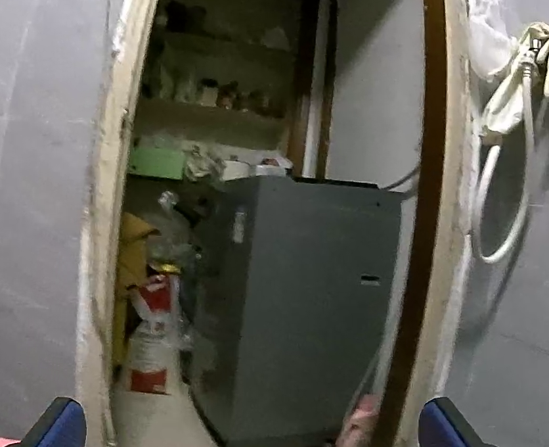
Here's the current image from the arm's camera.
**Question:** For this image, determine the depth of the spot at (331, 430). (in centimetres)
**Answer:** around 115.7 cm

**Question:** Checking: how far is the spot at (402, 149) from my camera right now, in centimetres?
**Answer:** around 130.1 cm

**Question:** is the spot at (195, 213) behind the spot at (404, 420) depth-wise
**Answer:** yes

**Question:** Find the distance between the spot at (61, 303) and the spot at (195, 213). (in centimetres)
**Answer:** around 99.5 cm

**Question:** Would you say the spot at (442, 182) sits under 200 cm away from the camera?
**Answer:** yes

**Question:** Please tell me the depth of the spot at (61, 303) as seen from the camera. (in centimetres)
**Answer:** around 56.5 cm

